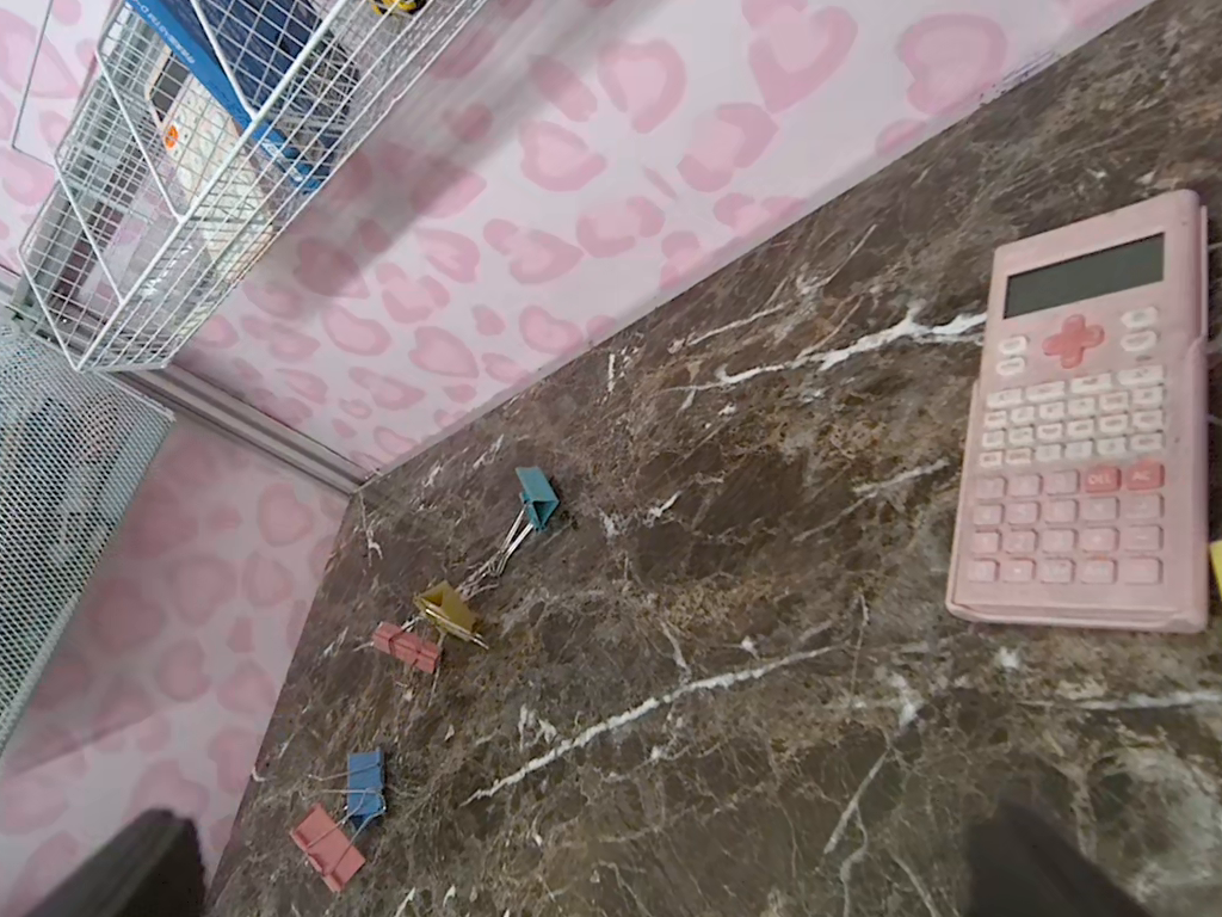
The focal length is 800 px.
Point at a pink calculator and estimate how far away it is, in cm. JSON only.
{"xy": [1084, 473], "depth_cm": 28.9}
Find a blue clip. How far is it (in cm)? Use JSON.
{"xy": [543, 498], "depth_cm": 58.8}
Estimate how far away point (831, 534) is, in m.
0.386
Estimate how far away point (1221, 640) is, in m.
0.249
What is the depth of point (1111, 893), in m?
0.077
